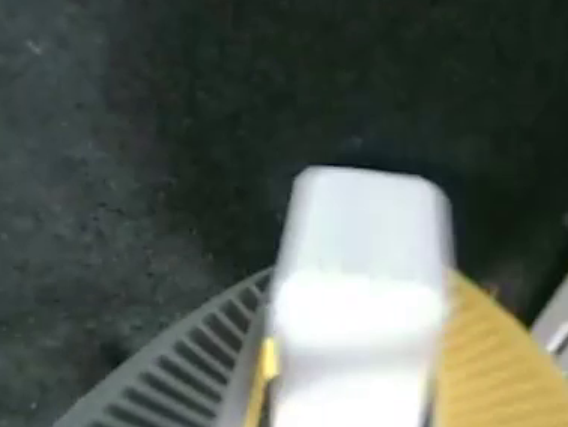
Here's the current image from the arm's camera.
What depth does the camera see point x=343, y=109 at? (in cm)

10.4 cm

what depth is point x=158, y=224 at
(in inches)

4.5 in

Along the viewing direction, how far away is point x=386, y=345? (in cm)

10.1 cm

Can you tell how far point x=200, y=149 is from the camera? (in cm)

10.7 cm

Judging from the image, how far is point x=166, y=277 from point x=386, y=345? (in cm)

4.1 cm

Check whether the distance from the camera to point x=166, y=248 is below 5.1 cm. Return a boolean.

false

